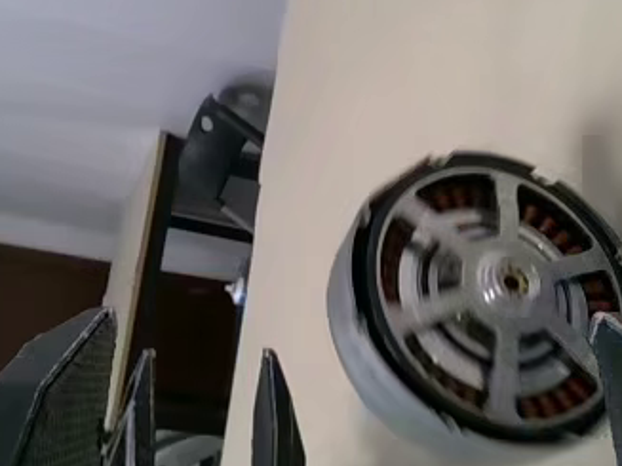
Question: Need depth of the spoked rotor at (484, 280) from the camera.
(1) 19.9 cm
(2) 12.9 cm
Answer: 1

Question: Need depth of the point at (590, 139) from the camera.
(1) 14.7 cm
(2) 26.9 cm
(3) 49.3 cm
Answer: 2

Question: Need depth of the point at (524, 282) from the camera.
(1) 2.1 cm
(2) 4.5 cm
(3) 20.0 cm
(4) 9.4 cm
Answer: 3

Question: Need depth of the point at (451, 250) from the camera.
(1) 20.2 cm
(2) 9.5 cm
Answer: 1

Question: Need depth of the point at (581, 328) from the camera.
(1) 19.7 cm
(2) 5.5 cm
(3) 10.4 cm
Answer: 1

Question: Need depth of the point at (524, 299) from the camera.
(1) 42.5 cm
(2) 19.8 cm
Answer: 2

